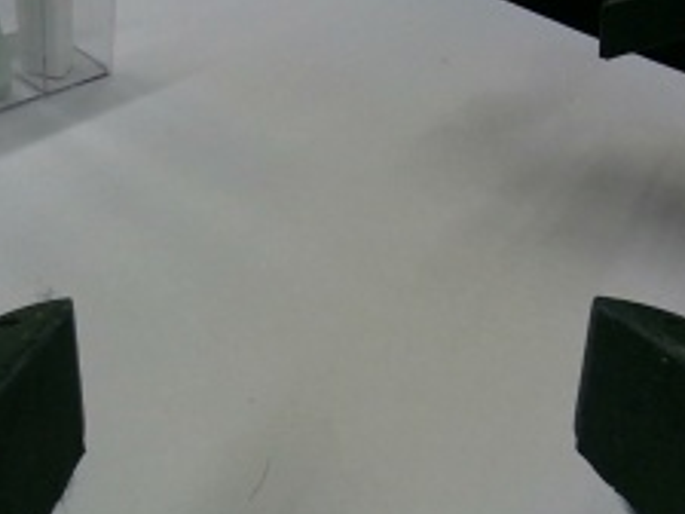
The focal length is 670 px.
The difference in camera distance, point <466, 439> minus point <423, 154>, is -5.0 inches.
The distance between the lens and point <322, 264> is 10.1 inches.
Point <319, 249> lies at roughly 10.3 inches from the camera.
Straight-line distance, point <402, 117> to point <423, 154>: 1.4 inches.
